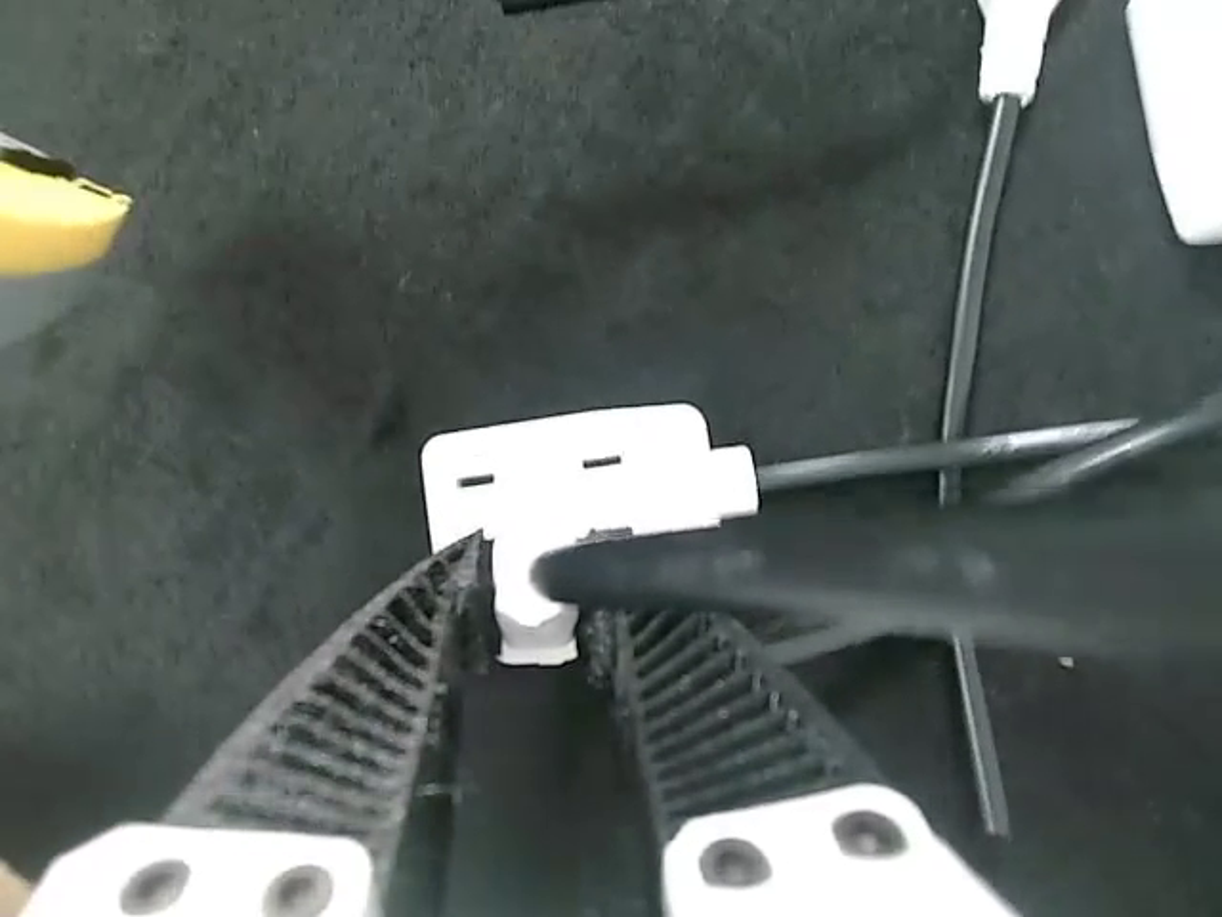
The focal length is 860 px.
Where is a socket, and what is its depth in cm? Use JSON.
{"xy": [566, 478], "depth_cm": 13.8}
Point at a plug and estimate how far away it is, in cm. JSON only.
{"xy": [535, 629], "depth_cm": 12.1}
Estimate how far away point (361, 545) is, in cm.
16.6
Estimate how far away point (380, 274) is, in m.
0.17
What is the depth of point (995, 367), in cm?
15.6
